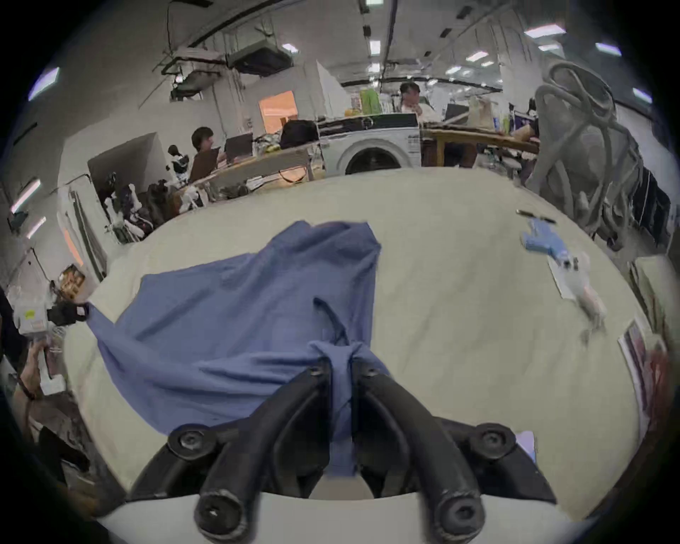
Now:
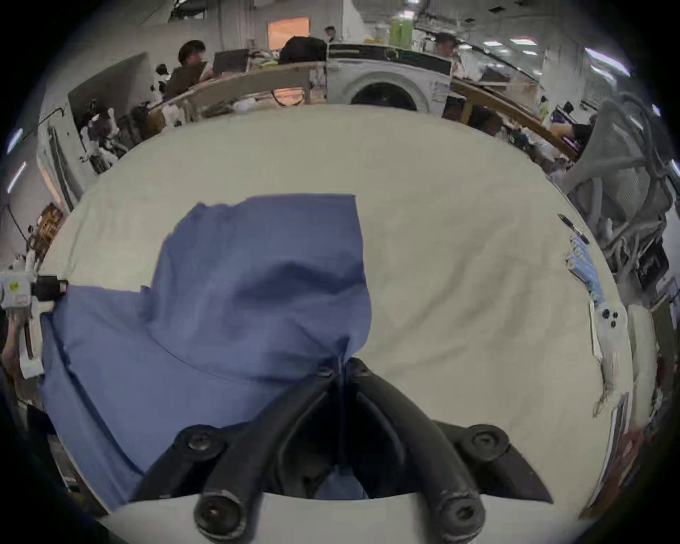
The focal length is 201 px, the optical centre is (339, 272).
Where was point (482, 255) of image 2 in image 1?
[437, 257]
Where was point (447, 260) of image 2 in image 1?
[413, 264]
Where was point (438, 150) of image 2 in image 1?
[411, 199]
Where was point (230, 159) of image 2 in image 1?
[270, 231]
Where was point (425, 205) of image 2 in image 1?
[399, 239]
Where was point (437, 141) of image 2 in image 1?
[412, 192]
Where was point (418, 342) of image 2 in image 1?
[397, 302]
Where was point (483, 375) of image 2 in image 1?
[443, 314]
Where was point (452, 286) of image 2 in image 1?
[416, 275]
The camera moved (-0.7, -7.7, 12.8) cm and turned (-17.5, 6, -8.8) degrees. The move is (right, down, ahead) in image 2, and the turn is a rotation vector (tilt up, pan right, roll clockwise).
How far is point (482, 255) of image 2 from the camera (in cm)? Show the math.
Match in image 1: (437, 257)
Lens distortion: too large to triangulate
Depth ~ 16.5 cm
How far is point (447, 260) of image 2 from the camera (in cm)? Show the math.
Match in image 1: (413, 264)
Lens distortion: too large to triangulate
Depth ~ 16.1 cm
